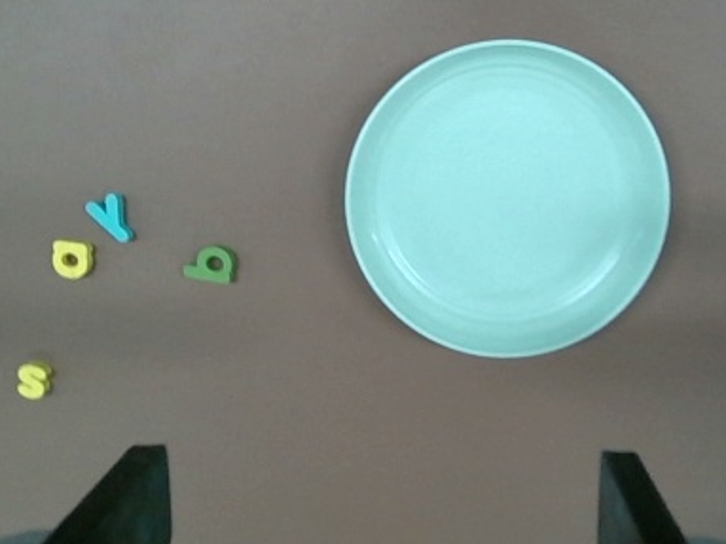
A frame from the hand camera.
- What's the camera depth reading for the green plate?
A) 68.3 centimeters
B) 32.7 centimeters
C) 47.2 centimeters
D) 22.6 centimeters
- C)
- For a two-finger grasp, how wide is the green plate?
A) 38.6 centimeters
B) 20.0 centimeters
C) 74.8 centimeters
- B)
